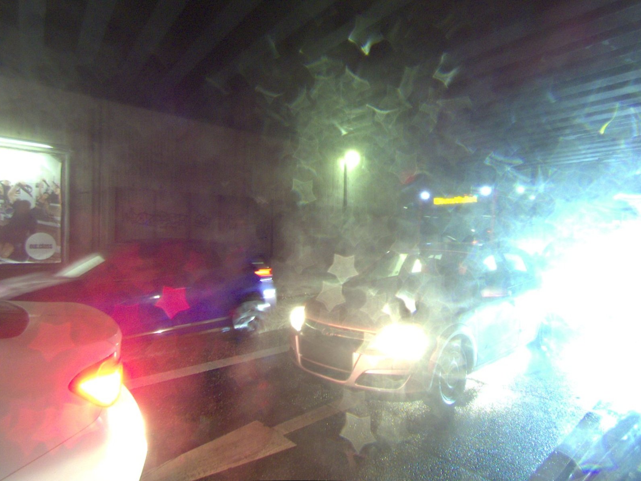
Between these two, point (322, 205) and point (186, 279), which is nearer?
point (186, 279)

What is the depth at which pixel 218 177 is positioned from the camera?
12398 mm

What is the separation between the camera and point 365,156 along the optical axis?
64.6 feet

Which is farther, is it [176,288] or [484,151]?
[484,151]

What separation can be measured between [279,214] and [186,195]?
3593 millimetres

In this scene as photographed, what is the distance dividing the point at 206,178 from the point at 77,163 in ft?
11.7

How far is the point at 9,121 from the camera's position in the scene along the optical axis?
28.1ft

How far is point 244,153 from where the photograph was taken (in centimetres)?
1312

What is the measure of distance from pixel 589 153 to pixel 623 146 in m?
1.42

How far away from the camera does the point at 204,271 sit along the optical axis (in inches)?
215

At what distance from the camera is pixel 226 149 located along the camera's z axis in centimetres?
1257

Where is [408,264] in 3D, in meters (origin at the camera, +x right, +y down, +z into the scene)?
(1.24, 0.33, 5.71)

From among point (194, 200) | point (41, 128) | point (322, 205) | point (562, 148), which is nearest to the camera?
point (41, 128)

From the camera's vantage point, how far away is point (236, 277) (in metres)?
5.79

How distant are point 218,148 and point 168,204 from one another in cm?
244

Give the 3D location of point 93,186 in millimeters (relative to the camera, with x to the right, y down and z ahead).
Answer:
(-5809, -1328, 9824)

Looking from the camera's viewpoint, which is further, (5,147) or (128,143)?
(128,143)

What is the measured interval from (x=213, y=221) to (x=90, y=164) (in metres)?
3.79

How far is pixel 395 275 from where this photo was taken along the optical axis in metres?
5.54

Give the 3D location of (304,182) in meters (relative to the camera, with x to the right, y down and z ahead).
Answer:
(-0.62, -2.10, 15.05)

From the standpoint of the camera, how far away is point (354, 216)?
56.4ft

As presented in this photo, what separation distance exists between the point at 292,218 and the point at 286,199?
71cm

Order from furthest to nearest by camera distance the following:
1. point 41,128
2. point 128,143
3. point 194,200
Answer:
point 194,200, point 128,143, point 41,128
